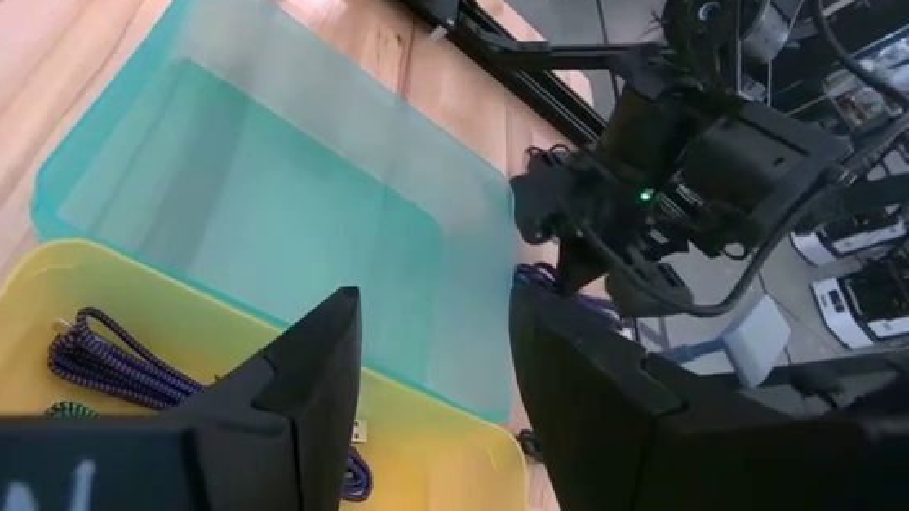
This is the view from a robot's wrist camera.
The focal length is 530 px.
How much more forward travel do the fingers need to be level with the translucent teal plastic bin seen at (x=247, y=167) in centimeters?

22.9 centimeters.

How far from the tips of my gripper is the yellow bin seen at (x=446, y=461) in centimeters?

24.0 centimeters.

Compute the lateral displacement of the translucent teal plastic bin seen at (x=247, y=167) from the center of the fingertips. Give it in centimeters.

Left: 10.2 centimeters.

